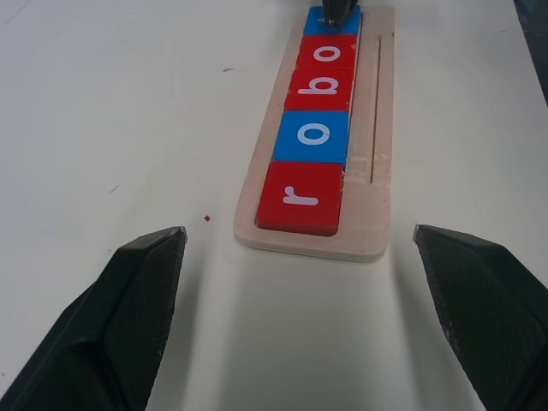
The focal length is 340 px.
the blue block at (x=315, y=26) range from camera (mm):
184
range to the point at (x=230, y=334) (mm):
110
